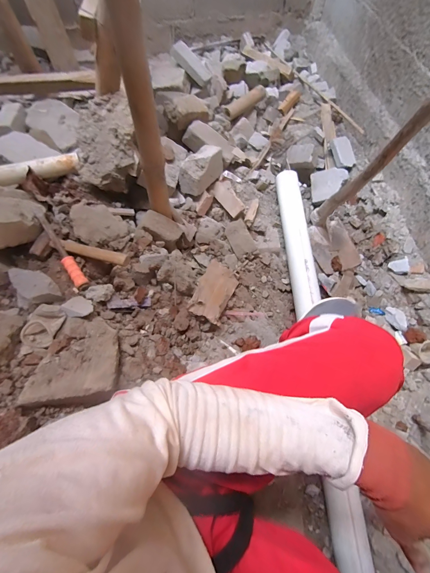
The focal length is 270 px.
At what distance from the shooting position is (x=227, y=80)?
1277 millimetres

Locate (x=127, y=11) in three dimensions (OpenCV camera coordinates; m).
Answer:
(-0.145, -0.455, 0.449)

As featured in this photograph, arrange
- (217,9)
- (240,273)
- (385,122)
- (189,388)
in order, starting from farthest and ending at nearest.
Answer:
(217,9) → (385,122) → (240,273) → (189,388)

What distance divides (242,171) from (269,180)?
12.8cm

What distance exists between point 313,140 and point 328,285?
26.11 inches

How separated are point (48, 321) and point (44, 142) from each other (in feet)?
2.628

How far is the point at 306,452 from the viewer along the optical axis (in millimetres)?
266

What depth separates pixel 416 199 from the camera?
3.033 ft

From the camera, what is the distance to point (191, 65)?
1201mm

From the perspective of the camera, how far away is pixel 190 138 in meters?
1.000

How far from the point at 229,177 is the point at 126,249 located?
1.665 feet

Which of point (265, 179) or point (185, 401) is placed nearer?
point (185, 401)

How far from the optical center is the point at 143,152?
665mm

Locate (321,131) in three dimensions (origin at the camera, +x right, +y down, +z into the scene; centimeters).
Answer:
(45.6, -66.3, 116.6)

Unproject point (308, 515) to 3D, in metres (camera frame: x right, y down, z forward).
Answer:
(0.255, 0.623, 0.738)

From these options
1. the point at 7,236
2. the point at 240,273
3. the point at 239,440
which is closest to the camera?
the point at 239,440

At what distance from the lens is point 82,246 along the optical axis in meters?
0.722

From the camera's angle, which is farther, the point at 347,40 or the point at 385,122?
the point at 347,40

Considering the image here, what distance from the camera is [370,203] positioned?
1.051 m

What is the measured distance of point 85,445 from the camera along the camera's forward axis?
20.4 cm

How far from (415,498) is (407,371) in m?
0.684

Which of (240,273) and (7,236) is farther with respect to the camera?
(240,273)

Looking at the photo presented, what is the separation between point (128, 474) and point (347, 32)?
5.567ft
